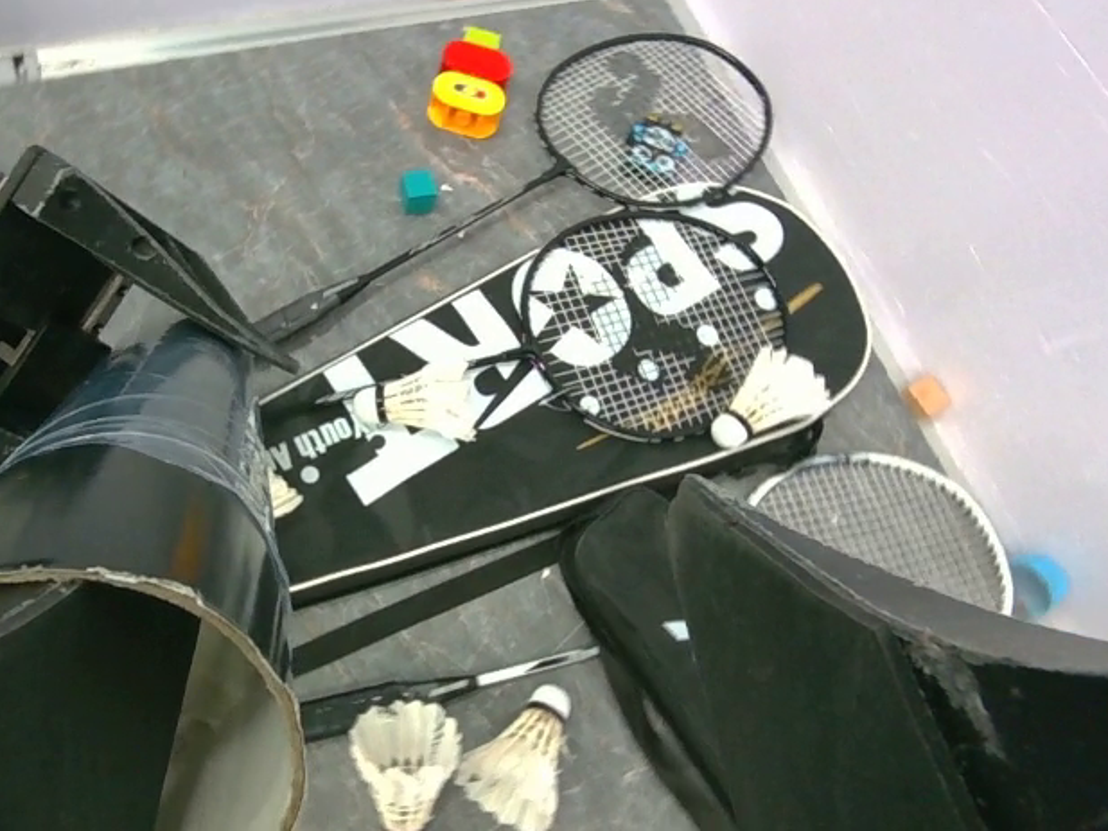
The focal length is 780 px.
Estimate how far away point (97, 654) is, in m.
0.096
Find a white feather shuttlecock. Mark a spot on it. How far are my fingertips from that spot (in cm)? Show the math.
Where the fingertips would meet: pixel (443, 490), depth ≈ 15.0 cm
White feather shuttlecock: pixel (406, 736), depth ≈ 47.0 cm
Forward = object depth − fingertip depth = 47.0 − 15.0 = 32.0 cm
Right of the fingertips ≈ -2.6 cm
Down from the fingertips ≈ 18.6 cm
Total distance = √(forward² + right² + down²) = √(32.0² + (-2.6)² + 18.6²) = 37.1 cm
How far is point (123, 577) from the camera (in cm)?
10.0
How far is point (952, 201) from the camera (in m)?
0.620
